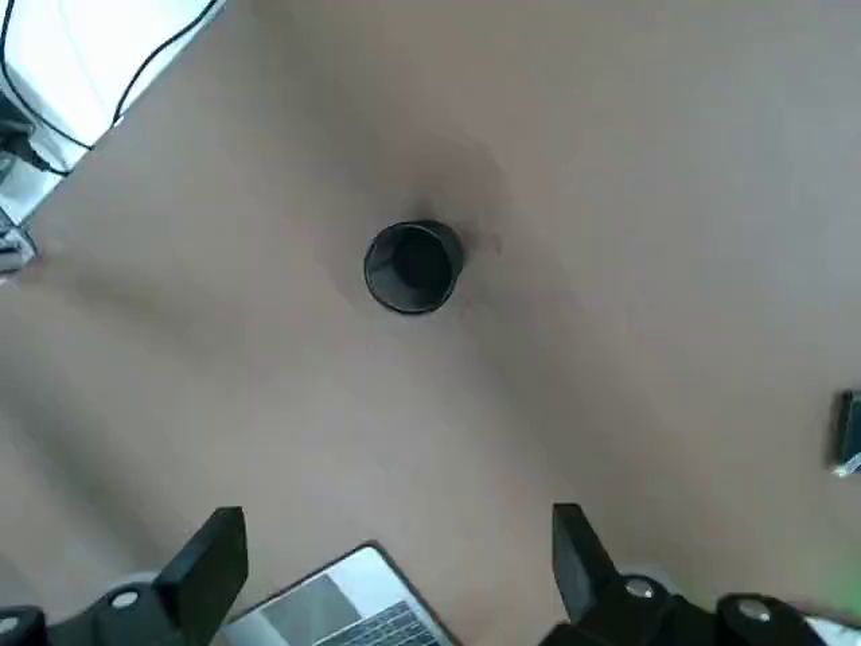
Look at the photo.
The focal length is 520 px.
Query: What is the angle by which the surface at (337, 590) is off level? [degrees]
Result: 1
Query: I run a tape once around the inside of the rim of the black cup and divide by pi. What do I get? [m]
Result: 0.08
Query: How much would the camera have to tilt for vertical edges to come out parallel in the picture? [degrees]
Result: 72
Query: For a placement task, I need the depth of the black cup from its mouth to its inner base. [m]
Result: 0.08
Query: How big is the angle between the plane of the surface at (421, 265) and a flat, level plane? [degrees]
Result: 2
